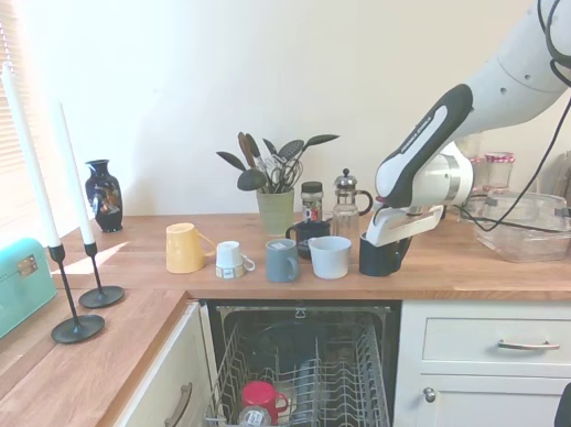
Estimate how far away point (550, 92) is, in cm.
58.3
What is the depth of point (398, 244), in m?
1.000
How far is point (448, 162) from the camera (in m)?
0.793
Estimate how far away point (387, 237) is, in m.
0.949
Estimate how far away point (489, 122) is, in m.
0.638
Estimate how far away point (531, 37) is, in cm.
54.2
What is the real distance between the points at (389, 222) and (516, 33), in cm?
42.3
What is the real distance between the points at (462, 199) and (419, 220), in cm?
17.0
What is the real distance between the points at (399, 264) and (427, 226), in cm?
10.9
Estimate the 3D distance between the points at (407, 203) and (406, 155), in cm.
9.1
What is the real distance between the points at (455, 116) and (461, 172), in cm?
16.9
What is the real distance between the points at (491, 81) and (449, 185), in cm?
21.1
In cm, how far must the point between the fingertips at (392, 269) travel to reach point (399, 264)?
2.1
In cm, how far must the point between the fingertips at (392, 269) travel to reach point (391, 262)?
3.3
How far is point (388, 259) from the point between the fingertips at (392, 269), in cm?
3.6
